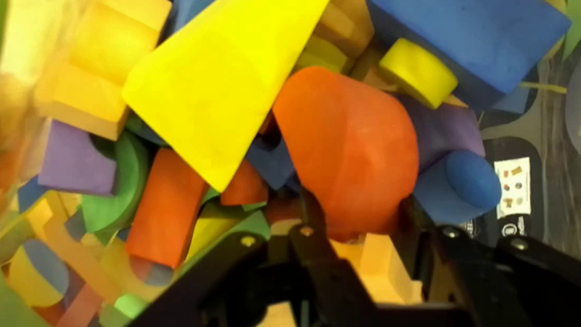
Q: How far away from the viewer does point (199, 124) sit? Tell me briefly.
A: It's about 0.182 meters away.
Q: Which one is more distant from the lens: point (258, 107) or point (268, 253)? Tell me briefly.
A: Point (258, 107).
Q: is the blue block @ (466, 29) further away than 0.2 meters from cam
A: No
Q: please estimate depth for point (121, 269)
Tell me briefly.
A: That's 0.256 meters.
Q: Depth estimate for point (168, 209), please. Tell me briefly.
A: 0.253 meters from the camera.
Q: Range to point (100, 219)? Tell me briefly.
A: Maybe 0.242 meters.
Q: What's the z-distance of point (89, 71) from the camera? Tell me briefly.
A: Estimated at 0.199 meters.
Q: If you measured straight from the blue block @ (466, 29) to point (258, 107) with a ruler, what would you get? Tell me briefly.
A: The distance is about 0.096 meters.
